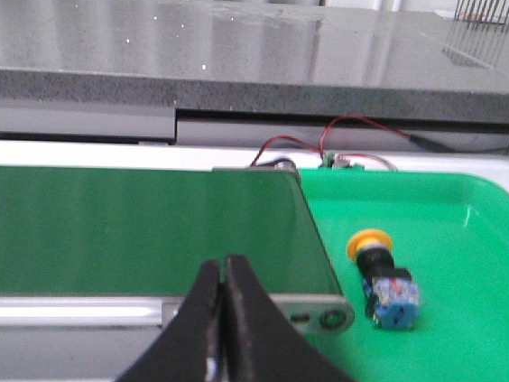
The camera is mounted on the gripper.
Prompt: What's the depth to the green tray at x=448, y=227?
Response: 45.5 centimetres.

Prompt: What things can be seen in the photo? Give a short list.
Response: Green surfaces, small parts, red wire, grey slab, dark gripper

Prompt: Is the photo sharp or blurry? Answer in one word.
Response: Blurry

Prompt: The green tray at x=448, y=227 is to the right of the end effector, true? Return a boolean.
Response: True

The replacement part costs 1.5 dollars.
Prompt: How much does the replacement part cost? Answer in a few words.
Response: 1.5 dollars

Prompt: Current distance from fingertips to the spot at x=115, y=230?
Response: 21.1 centimetres.

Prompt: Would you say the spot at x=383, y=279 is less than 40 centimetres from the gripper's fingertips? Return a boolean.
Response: True

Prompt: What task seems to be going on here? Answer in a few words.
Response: Possibly picking up small parts

